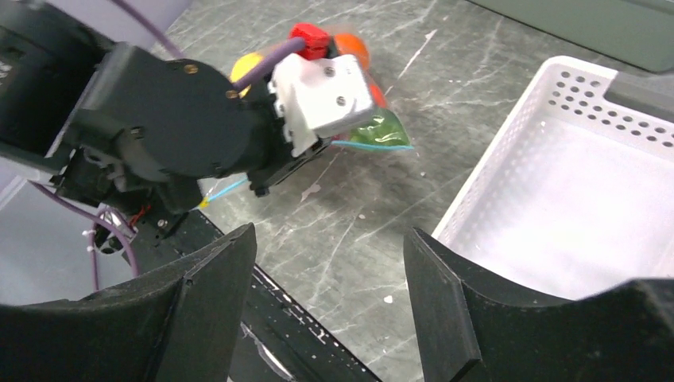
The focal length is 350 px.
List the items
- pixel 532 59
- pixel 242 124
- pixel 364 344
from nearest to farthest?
pixel 242 124 → pixel 364 344 → pixel 532 59

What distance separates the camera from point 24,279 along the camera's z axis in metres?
0.56

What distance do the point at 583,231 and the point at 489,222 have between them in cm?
9.5

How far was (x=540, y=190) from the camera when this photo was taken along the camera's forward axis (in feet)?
1.29

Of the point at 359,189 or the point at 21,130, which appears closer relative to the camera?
the point at 21,130

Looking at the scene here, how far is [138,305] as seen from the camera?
6.6cm

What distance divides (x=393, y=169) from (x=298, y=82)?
0.26 meters

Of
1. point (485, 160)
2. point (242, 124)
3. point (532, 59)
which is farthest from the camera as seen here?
point (532, 59)

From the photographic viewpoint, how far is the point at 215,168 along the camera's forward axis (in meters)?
0.17

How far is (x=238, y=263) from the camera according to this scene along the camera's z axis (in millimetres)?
127

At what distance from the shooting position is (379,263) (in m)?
0.42

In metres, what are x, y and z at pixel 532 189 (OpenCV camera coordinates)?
(0.218, 0.000, 0.395)

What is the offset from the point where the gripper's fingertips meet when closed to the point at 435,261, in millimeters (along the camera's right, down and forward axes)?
(32, 2, -51)

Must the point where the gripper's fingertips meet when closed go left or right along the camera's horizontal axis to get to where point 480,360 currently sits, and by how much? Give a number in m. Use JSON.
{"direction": "right", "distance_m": 0.033}

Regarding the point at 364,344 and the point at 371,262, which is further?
the point at 371,262

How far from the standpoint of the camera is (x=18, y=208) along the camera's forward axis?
0.63 metres

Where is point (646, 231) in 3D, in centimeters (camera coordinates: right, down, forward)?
(31.1, 4.4, 35.0)

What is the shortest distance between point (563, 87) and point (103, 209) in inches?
26.20

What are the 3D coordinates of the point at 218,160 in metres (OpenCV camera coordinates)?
(-0.063, -0.015, 0.173)

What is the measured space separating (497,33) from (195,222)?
20.26 inches

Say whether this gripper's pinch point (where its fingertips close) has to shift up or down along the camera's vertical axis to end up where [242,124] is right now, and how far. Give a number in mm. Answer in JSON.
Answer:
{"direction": "up", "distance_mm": 53}

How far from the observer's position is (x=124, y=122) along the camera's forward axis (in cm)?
15.0

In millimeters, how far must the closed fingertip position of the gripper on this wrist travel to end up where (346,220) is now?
299

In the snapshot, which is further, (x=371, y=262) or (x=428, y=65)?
(x=428, y=65)

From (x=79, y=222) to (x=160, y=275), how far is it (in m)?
0.62

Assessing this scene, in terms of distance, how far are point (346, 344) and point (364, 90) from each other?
30.0 cm

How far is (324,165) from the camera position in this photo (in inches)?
19.09
